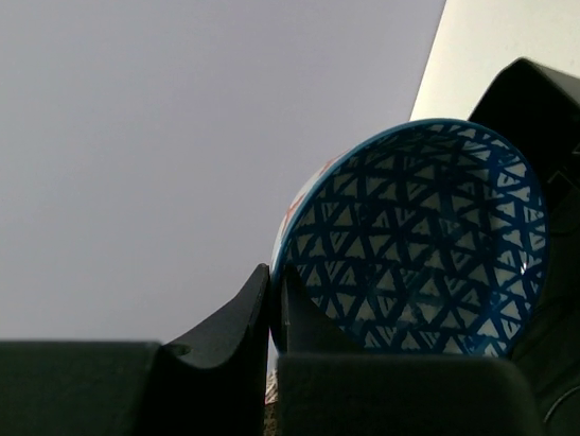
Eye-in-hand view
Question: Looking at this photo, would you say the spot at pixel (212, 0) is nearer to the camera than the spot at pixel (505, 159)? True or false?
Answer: False.

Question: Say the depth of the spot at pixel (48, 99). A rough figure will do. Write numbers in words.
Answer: Four hundred fifty-eight millimetres.

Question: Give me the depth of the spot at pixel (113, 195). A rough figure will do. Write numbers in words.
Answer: Four hundred eighty-six millimetres.

